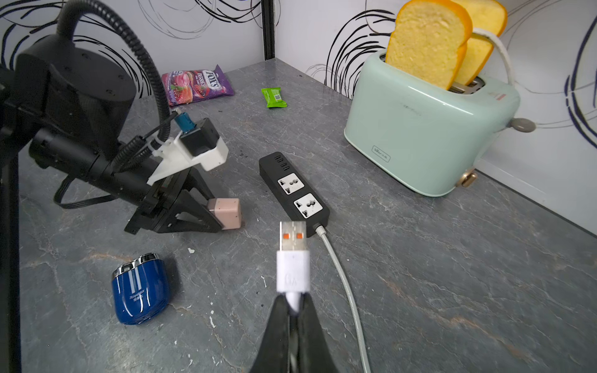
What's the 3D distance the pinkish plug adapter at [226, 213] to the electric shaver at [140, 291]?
About 12.5 centimetres.

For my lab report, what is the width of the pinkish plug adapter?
About 3.9 centimetres.

